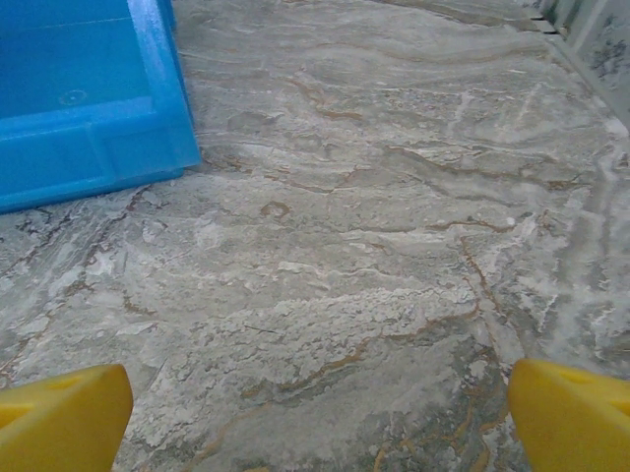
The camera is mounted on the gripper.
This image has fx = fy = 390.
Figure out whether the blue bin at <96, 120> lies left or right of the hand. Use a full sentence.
To grasp the blue bin at <96, 120>, the jaws have to slide left.
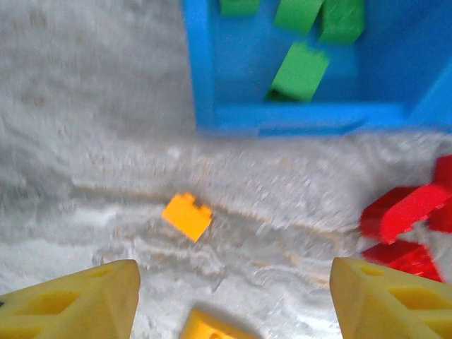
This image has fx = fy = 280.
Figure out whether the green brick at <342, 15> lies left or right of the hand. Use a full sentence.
To grasp the green brick at <342, 15>, the jaws have to slide right.
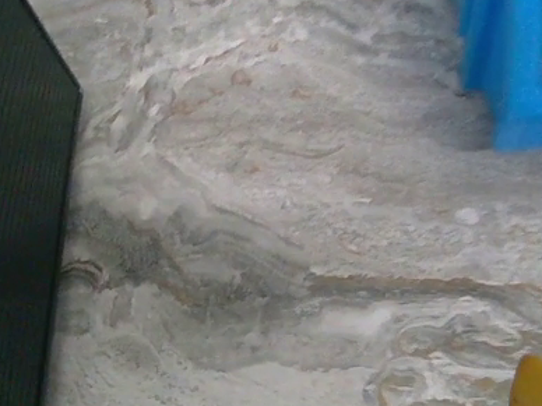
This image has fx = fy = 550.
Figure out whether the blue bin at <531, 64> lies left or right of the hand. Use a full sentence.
To grasp the blue bin at <531, 64>, the jaws have to slide right.
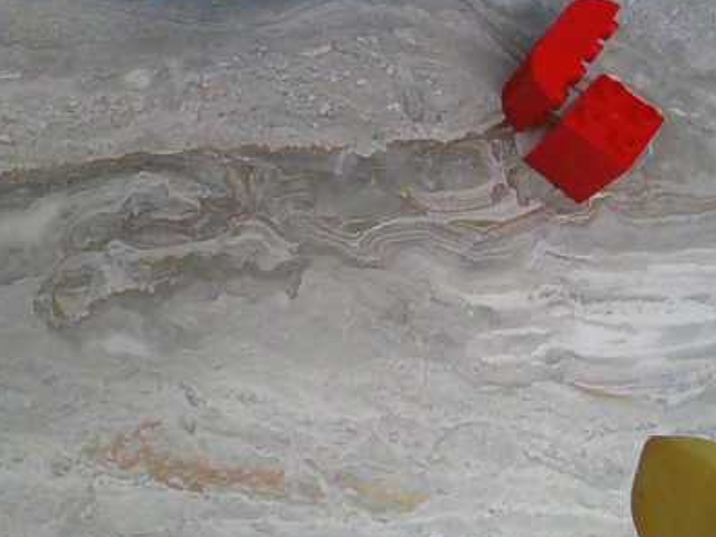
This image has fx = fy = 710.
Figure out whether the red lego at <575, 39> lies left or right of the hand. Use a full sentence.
To grasp the red lego at <575, 39>, the jaws have to slide right.
